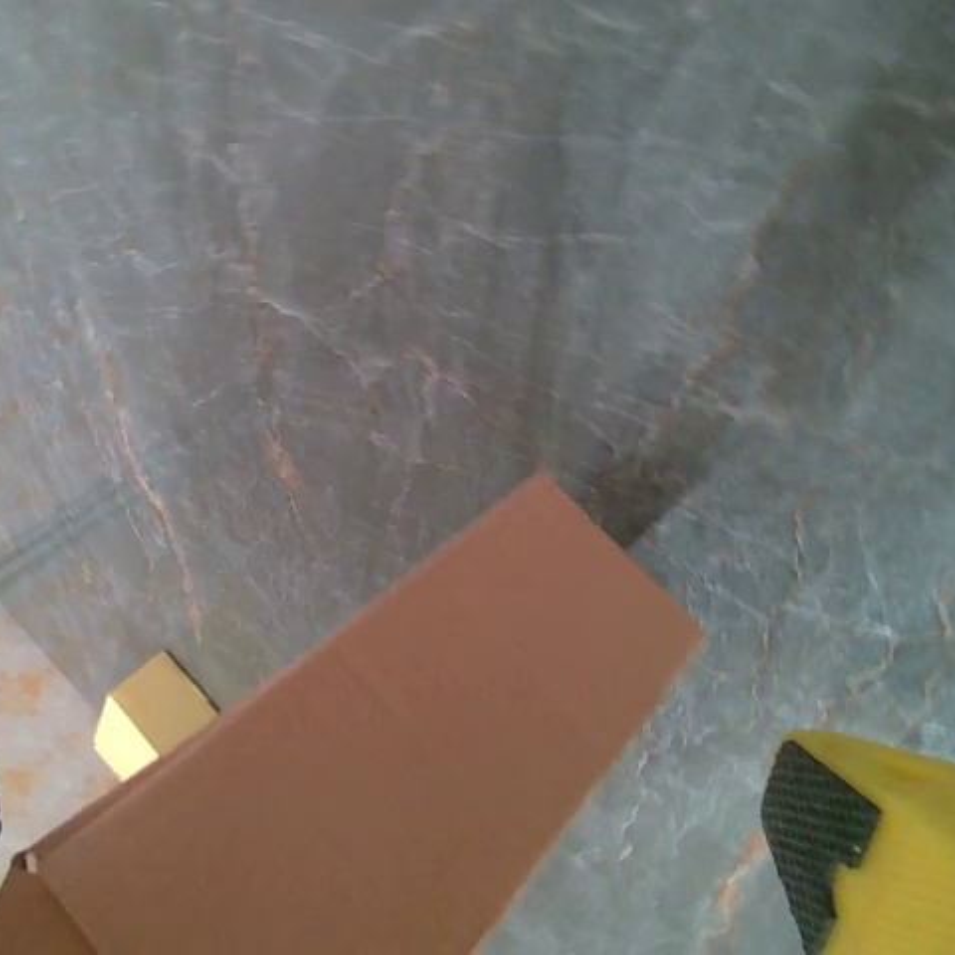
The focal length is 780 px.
how far to the box at <371, 806> from the fingertips -> It measures 1.5cm.
